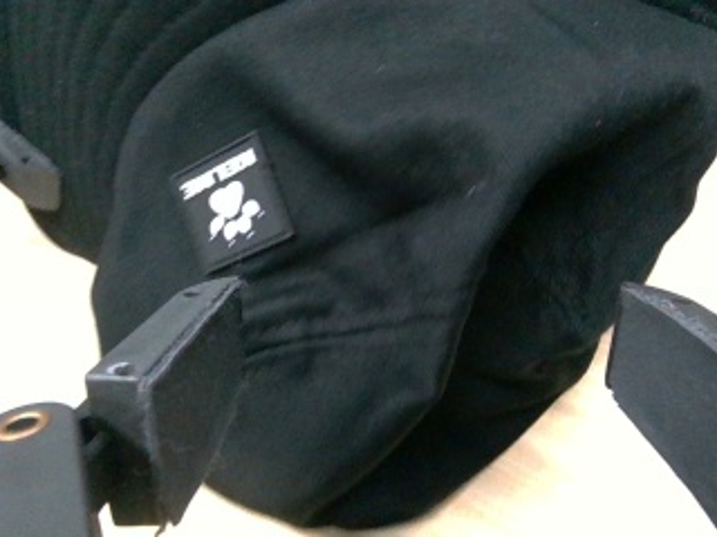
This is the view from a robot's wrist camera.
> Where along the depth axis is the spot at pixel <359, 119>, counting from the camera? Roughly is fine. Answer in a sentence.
The camera is 12 cm from the spot at pixel <359, 119>.
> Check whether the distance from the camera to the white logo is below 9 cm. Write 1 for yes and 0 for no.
0
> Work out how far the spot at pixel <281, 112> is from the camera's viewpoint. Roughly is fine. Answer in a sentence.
That's 13 cm.
